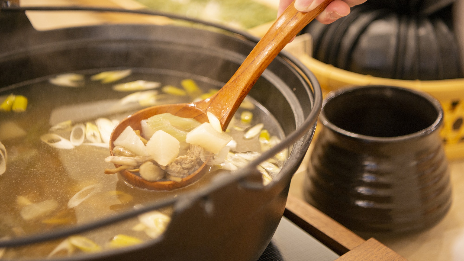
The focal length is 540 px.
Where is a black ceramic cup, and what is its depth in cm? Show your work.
Pixel: (379, 161)
Edges: (362, 87), (397, 232)
Span in pixels = √((397 − 362)² + (232 − 87)²) = 149 px
Physical span ≈ 11.2 cm
Distance = focal length × physical span ÷ span in pixels = 540 × 11.2 ÷ 149 = 40.6 cm
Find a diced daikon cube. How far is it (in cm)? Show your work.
Pixel: (208, 138)
Edges: (188, 133), (228, 142)
Span in pixels = √((228 − 188)² + (142 − 133)²) = 41 px
Physical span ≈ 2.6 cm
Distance = focal length × physical span ÷ span in pixels = 540 × 2.6 ÷ 41 = 34.2 cm
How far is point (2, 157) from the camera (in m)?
0.363
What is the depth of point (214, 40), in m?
0.452
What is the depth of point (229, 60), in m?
0.442
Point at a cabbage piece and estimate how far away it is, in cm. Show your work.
Pixel: (176, 121)
Edges: (149, 118), (199, 125)
Span in pixels = √((199 − 149)² + (125 − 118)²) = 50 px
Physical span ≈ 3.4 cm
Distance = focal length × physical span ÷ span in pixels = 540 × 3.4 ÷ 50 = 36.7 cm
